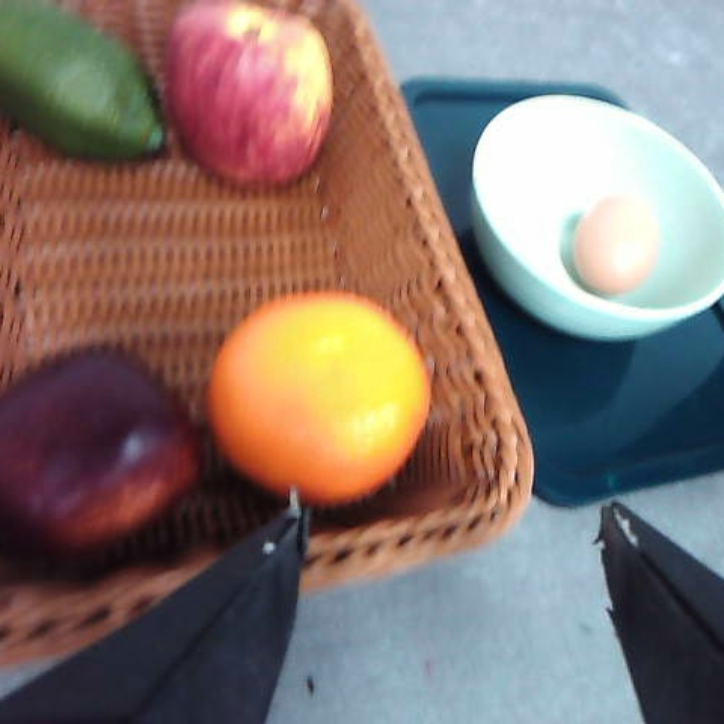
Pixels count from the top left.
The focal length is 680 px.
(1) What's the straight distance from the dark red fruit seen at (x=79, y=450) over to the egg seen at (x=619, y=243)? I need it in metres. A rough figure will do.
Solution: 0.26
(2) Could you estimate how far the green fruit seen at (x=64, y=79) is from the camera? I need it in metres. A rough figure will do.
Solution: 0.27
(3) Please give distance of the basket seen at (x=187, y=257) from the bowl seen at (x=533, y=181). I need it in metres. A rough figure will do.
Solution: 0.18
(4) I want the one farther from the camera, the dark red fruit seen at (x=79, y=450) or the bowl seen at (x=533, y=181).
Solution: bowl
